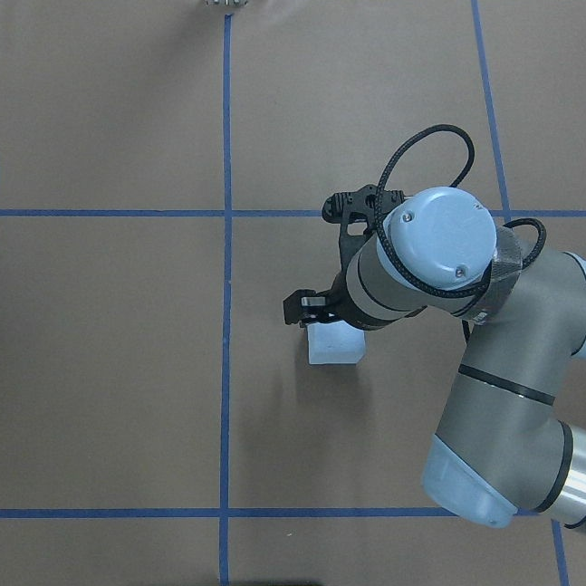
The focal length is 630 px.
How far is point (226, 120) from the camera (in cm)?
95.4
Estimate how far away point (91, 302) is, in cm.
85.2
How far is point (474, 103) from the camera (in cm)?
97.3
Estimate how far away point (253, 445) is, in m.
0.788
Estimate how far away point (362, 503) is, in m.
0.763
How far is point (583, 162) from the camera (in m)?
0.935
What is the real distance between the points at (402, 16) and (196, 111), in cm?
37.7
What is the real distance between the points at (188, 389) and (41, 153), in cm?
41.8
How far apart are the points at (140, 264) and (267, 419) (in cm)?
27.1
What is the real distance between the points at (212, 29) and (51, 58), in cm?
25.8
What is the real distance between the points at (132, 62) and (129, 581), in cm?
74.1
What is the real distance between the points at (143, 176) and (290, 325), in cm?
30.8
